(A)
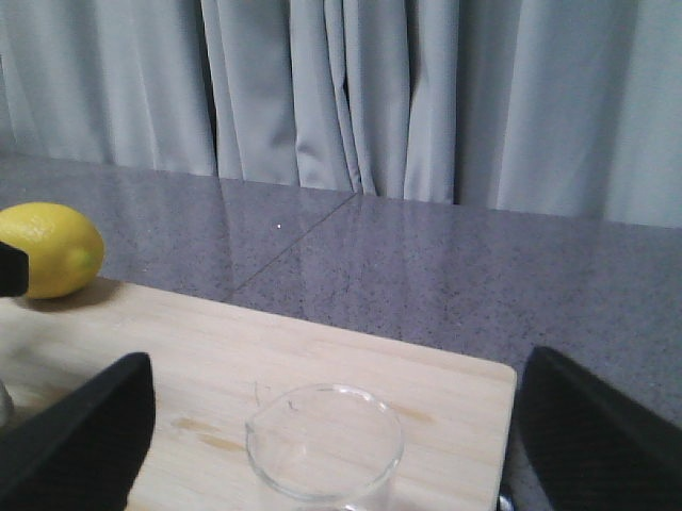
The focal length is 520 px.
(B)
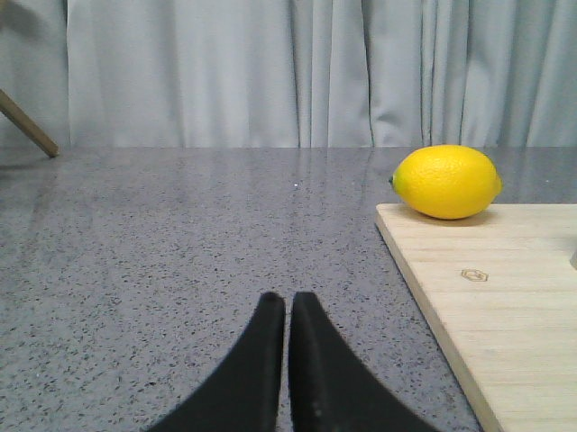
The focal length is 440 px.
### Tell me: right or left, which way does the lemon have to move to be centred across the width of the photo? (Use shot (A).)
right

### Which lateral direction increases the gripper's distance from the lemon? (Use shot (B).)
left

